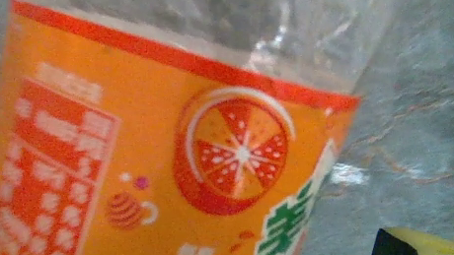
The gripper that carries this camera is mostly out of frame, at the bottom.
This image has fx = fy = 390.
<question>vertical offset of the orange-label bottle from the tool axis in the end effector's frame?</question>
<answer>4.6 centimeters up</answer>
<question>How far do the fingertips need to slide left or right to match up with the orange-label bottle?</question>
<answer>0.3 centimeters left</answer>
